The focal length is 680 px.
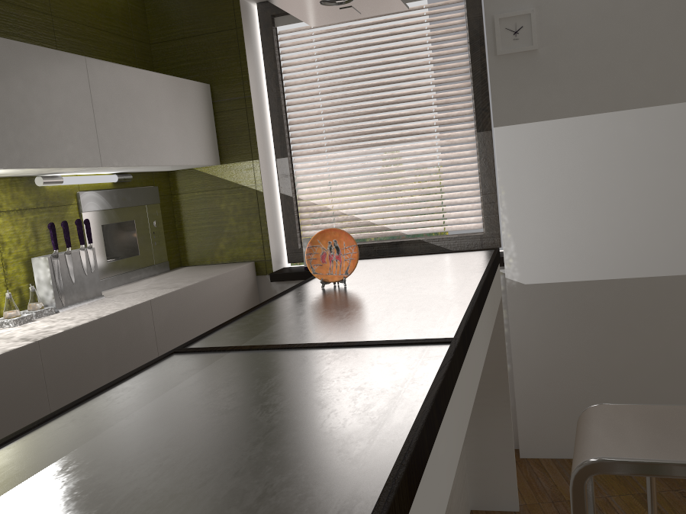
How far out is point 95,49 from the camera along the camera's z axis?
129 inches

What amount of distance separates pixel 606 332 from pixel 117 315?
2.19 metres

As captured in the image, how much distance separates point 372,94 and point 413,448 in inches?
549

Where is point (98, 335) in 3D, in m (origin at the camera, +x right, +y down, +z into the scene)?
(-0.87, 0.28, 2.39)

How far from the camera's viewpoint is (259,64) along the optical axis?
3.77 m

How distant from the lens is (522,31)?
3091 millimetres

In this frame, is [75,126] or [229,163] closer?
[75,126]

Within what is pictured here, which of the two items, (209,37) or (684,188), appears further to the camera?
(209,37)

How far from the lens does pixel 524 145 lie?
10.4ft

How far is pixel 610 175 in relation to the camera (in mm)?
3090

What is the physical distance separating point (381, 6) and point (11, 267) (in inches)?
67.9

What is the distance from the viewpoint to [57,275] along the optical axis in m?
2.67

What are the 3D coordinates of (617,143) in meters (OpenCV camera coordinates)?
(1.24, -0.51, 3.06)

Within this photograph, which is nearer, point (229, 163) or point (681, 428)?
point (681, 428)

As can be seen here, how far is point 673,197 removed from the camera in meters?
3.03

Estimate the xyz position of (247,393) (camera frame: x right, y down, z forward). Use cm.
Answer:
(-17, 24, 117)

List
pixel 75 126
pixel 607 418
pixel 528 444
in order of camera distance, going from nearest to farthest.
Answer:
pixel 607 418, pixel 75 126, pixel 528 444

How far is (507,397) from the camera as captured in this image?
9.23ft

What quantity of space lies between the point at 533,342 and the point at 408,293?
5.04 ft

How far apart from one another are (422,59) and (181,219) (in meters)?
12.2

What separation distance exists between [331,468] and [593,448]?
1.12 meters

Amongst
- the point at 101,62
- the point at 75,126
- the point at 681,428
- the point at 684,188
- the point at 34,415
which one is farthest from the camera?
the point at 684,188

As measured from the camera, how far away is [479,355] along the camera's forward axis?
1.75m
